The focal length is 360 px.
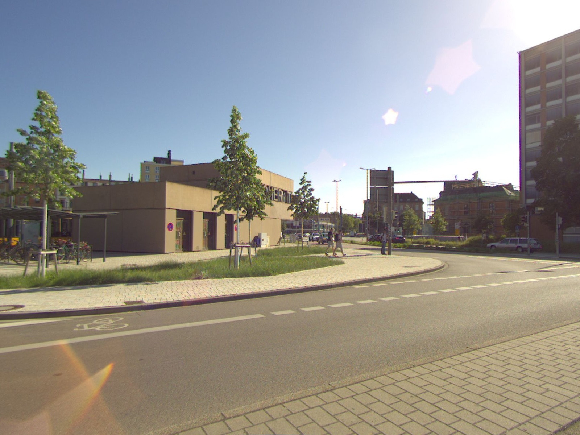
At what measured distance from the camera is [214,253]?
22758 millimetres

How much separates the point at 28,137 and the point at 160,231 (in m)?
12.6

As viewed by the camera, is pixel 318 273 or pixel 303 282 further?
pixel 318 273

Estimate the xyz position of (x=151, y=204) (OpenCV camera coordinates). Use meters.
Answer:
(-9.18, -0.80, 23.33)

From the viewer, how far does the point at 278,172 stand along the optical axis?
1558 inches

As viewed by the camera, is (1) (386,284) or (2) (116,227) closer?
(1) (386,284)

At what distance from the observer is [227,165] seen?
13.8 m

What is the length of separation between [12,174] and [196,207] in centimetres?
1511

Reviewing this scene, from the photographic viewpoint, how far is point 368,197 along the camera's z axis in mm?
26667

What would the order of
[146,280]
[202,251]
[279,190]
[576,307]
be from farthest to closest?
[279,190], [202,251], [146,280], [576,307]

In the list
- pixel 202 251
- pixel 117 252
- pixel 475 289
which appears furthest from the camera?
pixel 202 251

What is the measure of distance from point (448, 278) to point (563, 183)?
43800 millimetres

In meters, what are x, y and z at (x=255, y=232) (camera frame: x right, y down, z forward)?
(-3.40, 1.43, 34.48)

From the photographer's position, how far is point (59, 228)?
29.4 metres

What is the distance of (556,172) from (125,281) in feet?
170

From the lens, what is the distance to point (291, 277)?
34.6 feet

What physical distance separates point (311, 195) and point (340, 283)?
16.5m

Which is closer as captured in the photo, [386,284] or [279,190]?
[386,284]

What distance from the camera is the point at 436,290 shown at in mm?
8752

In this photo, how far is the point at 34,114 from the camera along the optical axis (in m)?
11.1

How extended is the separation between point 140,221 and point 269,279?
54.4ft

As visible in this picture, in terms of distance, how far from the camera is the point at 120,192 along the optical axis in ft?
80.0

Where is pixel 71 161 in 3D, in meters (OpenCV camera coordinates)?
(-7.01, -1.74, 11.25)
